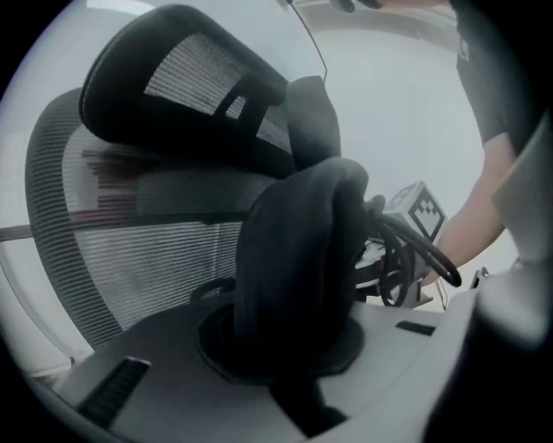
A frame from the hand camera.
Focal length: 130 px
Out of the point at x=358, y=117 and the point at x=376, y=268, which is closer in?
the point at x=376, y=268
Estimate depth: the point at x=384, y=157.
about 57.9 cm
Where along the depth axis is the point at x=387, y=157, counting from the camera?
about 57.1 cm
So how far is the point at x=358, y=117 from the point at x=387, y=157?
about 32.6 cm
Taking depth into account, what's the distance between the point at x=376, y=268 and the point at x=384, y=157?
about 80.6 cm
